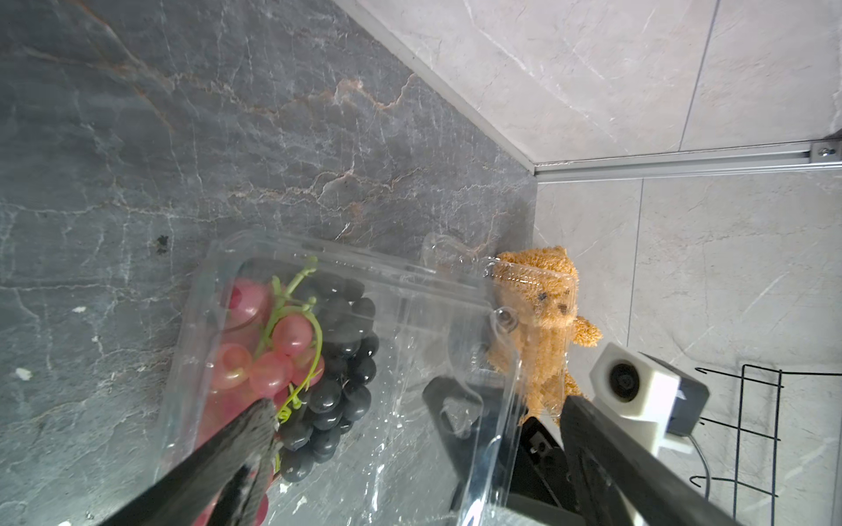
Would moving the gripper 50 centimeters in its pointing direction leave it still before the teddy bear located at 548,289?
nope

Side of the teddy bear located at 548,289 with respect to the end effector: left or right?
right

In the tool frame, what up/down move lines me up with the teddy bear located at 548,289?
down: 15.2 centimeters

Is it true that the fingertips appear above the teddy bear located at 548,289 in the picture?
nope

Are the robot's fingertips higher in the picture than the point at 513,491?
yep

